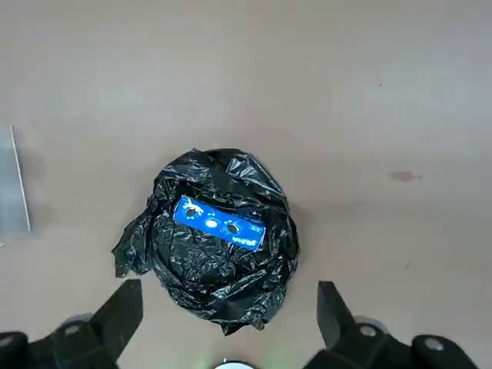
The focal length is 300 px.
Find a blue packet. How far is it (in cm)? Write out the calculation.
Location: (220, 223)
Edge pixels: (176, 207), (262, 238)
Size in pixels = √((262 − 176)² + (238 − 207)²) = 91 px
Real size ≈ 17.9 cm
Distance = focal length × real size / size in pixels = 300 × 17.9 / 91 = 59.0 cm
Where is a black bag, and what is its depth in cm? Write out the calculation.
Location: (223, 289)
Edge pixels: (181, 306), (259, 161)
Size in pixels = √((259 − 181)² + (306 − 161)²) = 165 px
Real size ≈ 35.8 cm
Distance = focal length × real size / size in pixels = 300 × 35.8 / 165 = 65.1 cm
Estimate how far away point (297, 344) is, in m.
0.707
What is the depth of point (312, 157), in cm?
61.6
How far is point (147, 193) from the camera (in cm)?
63.5
